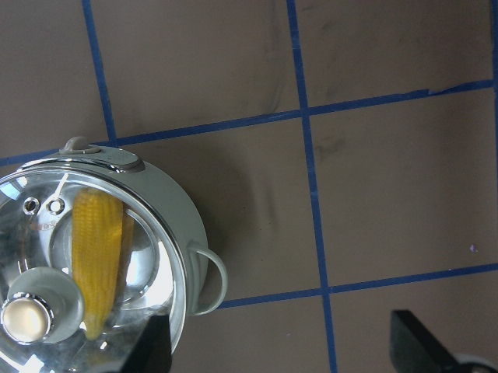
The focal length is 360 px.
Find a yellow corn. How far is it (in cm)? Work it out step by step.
Location: (97, 211)
Endpoints: (72, 263), (118, 264)
Size in pixels = √((118 - 72)² + (264 - 263)²) = 46 px
Actual size ≈ 4.7 cm
Depth = focal length × actual size / size in pixels = 360 × 4.7 / 46 = 36.8 cm
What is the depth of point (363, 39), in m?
0.427
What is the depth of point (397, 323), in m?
0.128
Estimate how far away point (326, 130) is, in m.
0.445
